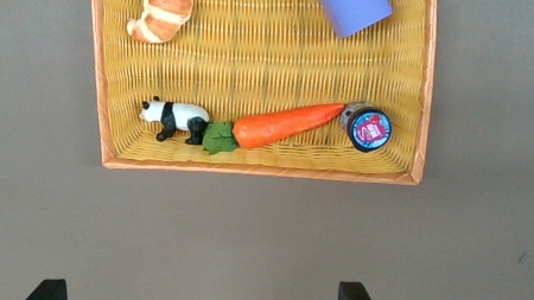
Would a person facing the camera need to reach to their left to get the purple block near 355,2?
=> Yes.
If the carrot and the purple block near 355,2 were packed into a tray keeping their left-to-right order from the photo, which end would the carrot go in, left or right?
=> Left.
